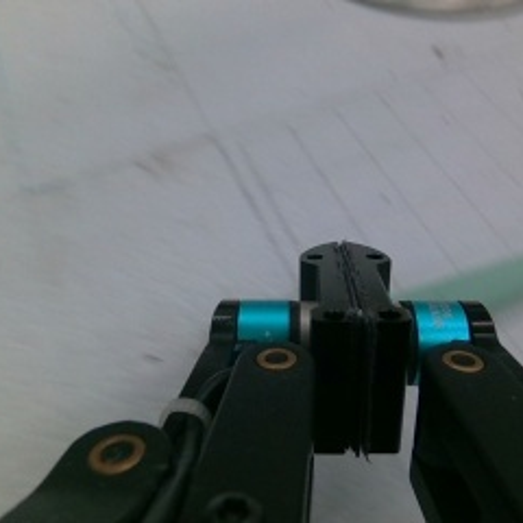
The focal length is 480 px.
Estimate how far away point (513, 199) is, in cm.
15.7
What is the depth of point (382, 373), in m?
0.077
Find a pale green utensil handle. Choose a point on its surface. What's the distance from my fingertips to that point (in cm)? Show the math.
Where the fingertips would meet: at (334, 292), depth ≈ 11.4 cm
Pale green utensil handle: at (511, 280), depth ≈ 13.9 cm
Forward = object depth - fingertip depth = 13.9 - 11.4 = 2.5 cm
Right of the fingertips ≈ 5.4 cm
Down from the fingertips ≈ -0.2 cm
Total distance = √(forward² + right² + down²) = √(2.5² + 5.4² + (-0.2)²) = 6.0 cm
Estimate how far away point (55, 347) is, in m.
0.124
